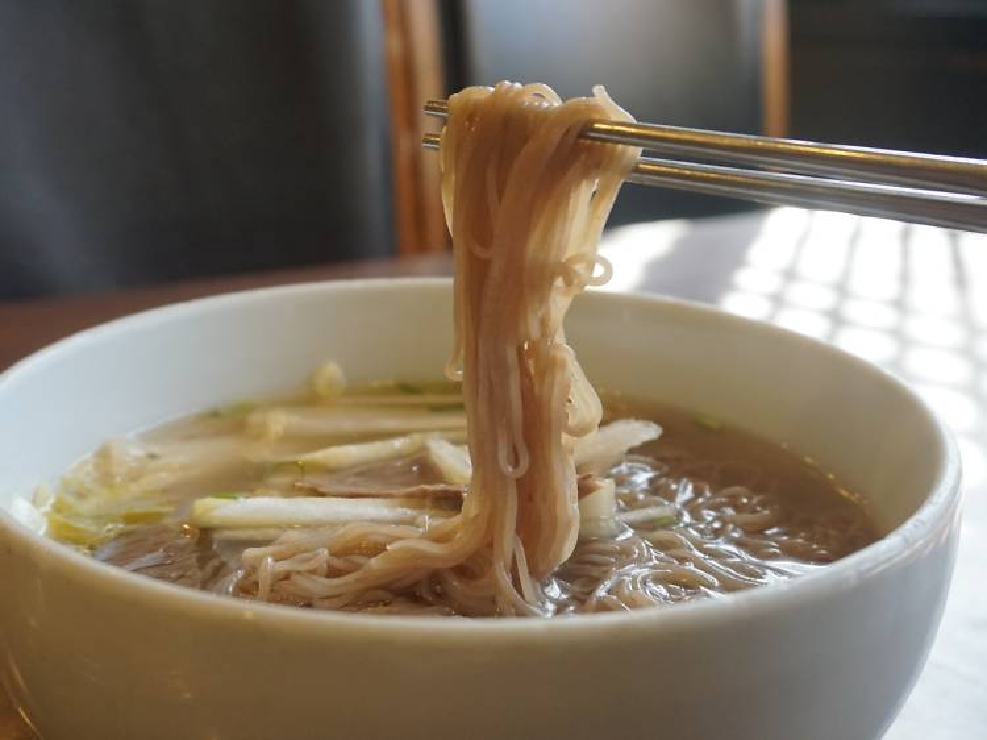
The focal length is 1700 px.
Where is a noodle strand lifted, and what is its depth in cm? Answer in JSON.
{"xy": [502, 356], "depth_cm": 32.4}
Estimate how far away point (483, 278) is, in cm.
32.8
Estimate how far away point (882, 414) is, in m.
0.365
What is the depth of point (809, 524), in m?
0.373
